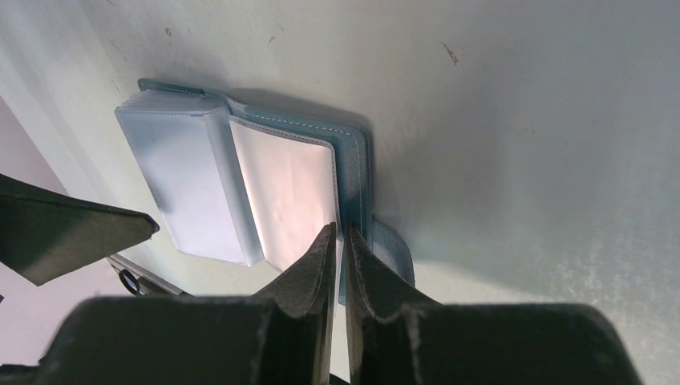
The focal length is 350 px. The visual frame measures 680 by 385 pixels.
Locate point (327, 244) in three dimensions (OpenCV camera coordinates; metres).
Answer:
(-0.005, 0.017, 0.115)

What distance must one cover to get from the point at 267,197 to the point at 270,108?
45 millimetres

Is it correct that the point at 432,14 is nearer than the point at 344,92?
Yes

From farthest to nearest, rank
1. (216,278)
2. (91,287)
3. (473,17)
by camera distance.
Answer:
(91,287), (216,278), (473,17)

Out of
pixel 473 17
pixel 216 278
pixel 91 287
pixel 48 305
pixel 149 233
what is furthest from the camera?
pixel 91 287

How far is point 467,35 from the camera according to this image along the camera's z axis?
0.288 ft

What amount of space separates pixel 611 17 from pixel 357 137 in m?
0.075

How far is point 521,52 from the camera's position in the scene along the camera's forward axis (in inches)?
3.24

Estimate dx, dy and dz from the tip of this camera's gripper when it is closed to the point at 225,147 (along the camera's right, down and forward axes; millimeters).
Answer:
(-54, -38, 15)

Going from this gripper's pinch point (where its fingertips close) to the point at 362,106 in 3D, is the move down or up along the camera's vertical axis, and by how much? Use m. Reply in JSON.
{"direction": "up", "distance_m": 0.047}

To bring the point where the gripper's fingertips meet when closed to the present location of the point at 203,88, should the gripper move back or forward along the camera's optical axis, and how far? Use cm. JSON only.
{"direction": "forward", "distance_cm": 2.5}

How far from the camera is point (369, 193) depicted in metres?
0.135

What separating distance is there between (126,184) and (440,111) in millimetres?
352

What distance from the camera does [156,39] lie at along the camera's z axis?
0.179 m

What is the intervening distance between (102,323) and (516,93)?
3.72 inches

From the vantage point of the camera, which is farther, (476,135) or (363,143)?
(363,143)

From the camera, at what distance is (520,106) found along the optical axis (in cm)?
8.8

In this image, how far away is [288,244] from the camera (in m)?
0.182

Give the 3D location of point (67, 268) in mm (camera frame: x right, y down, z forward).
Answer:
(-156, 43, 193)

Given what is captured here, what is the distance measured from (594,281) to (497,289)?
0.031 m

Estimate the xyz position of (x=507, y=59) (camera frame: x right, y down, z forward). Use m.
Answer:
(0.041, -0.033, 0.085)

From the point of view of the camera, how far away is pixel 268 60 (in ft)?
0.447

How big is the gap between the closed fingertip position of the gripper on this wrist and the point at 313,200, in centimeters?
1.8

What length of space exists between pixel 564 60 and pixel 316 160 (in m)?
0.087

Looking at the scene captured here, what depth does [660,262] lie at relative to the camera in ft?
0.283

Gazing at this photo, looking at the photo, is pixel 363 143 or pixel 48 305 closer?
pixel 363 143

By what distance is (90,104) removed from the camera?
296 millimetres
